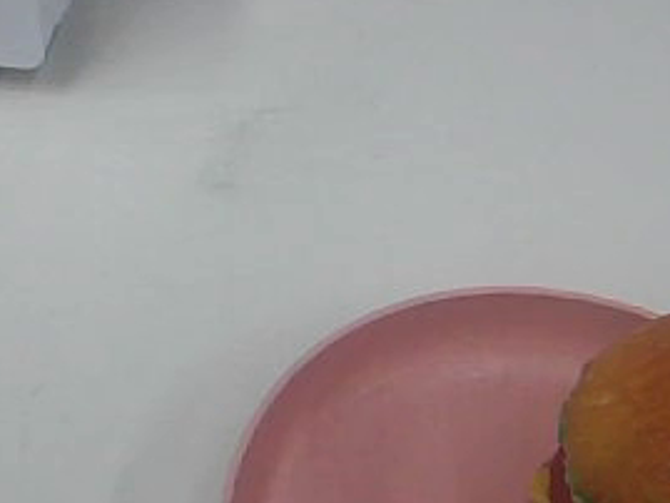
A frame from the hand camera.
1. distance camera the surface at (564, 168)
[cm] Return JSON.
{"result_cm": 52.8}
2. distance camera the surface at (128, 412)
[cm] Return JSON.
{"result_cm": 42.0}
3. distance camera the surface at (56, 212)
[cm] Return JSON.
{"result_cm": 48.2}
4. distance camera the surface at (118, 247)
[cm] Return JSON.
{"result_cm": 47.3}
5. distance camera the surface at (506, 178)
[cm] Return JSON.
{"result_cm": 52.1}
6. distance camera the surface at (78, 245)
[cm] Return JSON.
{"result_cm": 47.2}
